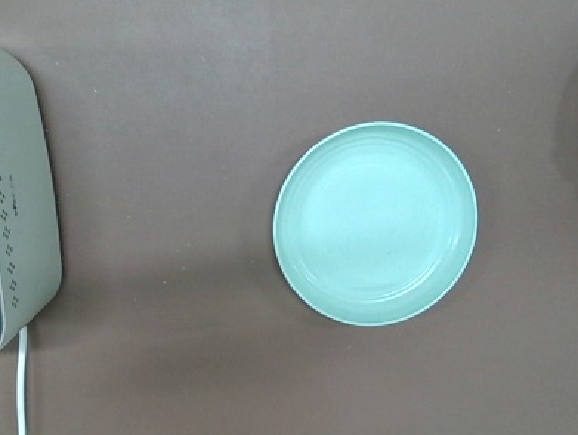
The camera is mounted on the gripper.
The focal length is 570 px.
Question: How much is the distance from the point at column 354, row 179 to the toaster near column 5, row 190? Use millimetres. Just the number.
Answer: 317

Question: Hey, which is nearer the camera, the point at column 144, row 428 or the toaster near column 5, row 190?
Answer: toaster near column 5, row 190

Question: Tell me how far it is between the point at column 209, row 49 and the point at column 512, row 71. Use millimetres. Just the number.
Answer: 291

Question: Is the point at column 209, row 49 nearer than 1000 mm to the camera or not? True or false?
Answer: true

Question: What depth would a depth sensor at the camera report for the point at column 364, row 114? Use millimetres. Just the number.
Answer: 570

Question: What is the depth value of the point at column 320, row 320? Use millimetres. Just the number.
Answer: 593

